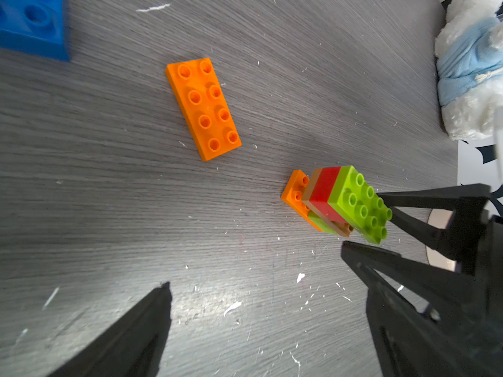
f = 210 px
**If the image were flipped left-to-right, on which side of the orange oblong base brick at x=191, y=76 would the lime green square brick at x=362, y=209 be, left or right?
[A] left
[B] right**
[A] left

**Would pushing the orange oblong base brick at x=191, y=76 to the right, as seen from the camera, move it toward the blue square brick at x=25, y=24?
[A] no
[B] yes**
[A] no

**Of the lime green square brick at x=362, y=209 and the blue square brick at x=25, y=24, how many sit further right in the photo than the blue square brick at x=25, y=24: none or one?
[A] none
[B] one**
[B] one

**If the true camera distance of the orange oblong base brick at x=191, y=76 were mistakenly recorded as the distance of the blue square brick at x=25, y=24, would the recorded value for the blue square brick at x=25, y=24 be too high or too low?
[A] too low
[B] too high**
[B] too high

